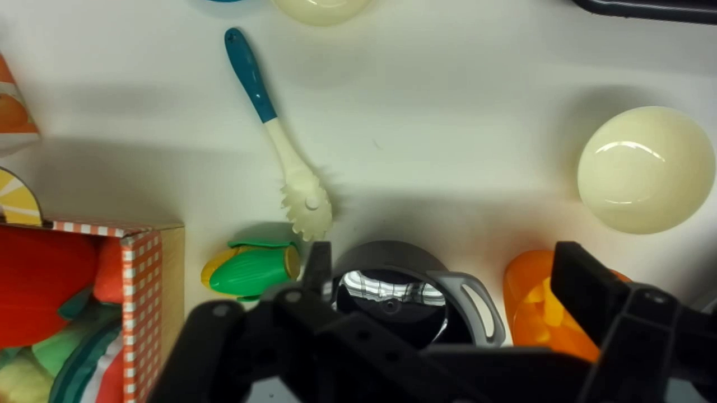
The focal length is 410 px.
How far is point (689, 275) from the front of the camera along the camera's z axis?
0.30 meters

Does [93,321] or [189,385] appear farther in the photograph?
[93,321]

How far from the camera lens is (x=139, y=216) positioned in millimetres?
339

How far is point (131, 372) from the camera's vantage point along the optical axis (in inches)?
10.17

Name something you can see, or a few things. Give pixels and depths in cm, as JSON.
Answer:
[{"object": "cream bowl", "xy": [644, 168], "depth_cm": 27.7}, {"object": "black pot", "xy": [386, 254], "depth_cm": 27.1}]

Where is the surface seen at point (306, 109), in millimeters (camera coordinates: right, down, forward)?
(-41, -70, 309)

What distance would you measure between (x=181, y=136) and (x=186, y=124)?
11 mm

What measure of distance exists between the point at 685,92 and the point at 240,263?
32.9 cm

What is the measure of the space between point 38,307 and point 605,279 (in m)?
0.30

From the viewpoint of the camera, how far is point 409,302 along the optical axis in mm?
319

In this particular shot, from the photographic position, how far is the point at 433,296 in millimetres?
313

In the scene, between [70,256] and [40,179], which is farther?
[40,179]

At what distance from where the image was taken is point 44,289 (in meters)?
0.25

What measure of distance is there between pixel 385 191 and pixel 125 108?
0.21m

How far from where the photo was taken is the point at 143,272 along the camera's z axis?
0.26m

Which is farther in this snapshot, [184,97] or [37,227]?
[184,97]

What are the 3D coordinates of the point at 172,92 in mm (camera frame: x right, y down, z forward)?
(-145, -85, 317)

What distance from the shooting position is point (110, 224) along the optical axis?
0.27 meters
